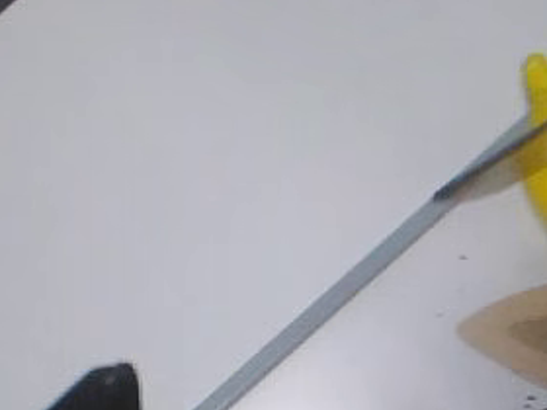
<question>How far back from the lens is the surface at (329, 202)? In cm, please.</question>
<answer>about 34.3 cm</answer>
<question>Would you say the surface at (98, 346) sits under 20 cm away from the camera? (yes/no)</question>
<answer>no</answer>
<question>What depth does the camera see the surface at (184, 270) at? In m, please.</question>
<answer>about 0.346 m</answer>
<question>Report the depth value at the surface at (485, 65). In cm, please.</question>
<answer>about 34.8 cm</answer>
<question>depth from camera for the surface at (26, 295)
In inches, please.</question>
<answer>about 14.0 in</answer>
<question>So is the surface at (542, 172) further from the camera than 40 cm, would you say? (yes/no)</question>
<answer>no</answer>
